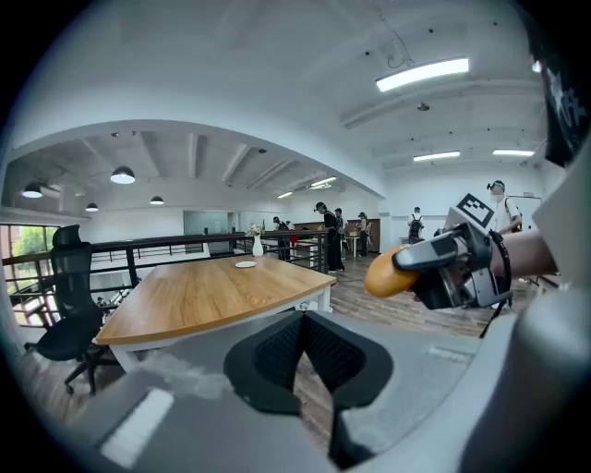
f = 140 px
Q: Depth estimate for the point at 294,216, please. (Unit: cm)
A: I'd estimate 710.3 cm.
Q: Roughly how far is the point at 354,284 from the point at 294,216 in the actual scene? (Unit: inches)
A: 205.6 in or so.
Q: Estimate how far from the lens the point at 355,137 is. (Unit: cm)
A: The point at 355,137 sits about 300.9 cm away.
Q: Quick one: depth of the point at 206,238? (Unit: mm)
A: The depth is 1228 mm.
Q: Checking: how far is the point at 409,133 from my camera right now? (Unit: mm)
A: Approximately 2491 mm.
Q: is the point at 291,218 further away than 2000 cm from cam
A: No.
